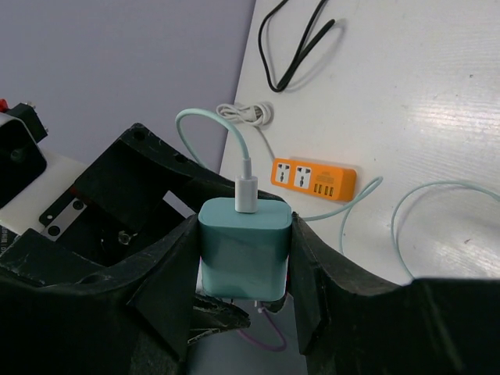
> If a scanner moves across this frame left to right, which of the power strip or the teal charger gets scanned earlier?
the teal charger
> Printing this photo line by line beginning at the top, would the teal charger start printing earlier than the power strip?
no
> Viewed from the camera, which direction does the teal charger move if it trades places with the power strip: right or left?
right
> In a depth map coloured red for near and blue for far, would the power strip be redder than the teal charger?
no
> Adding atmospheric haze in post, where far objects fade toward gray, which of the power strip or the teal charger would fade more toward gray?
the power strip
